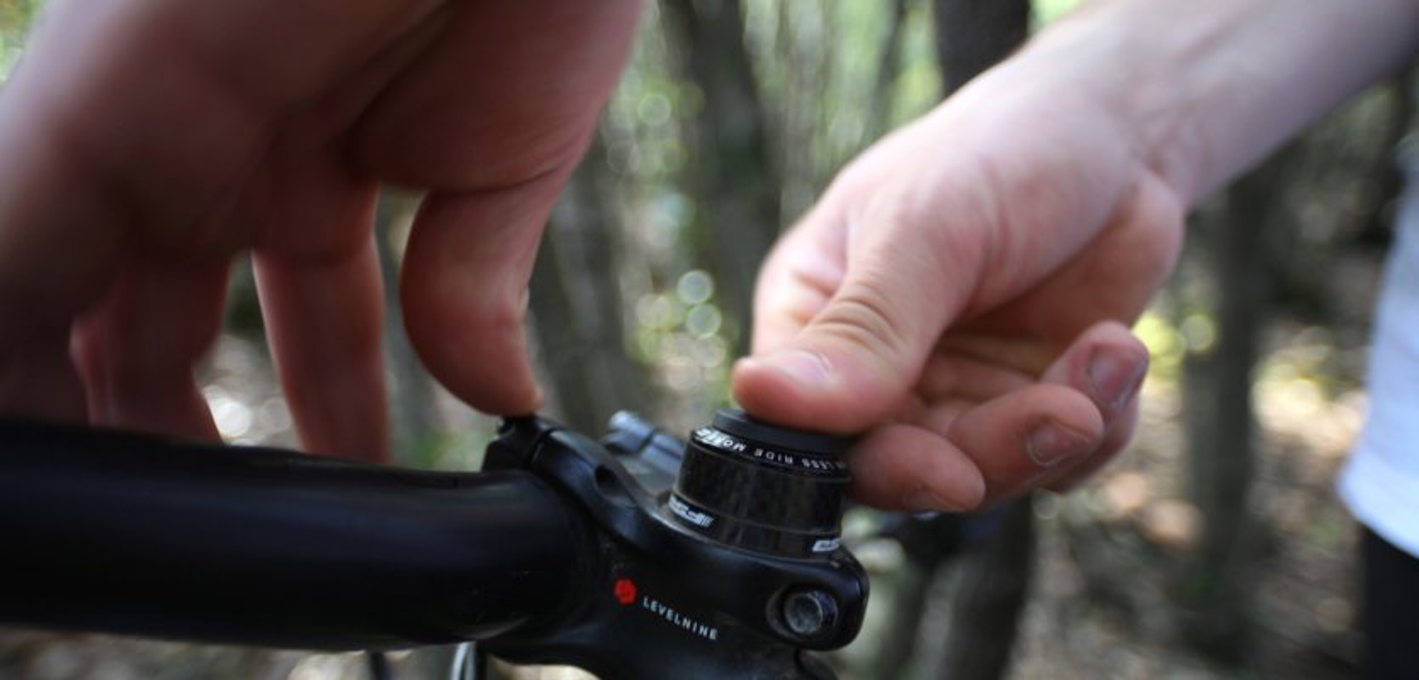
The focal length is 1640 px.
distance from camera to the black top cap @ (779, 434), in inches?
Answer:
14.2
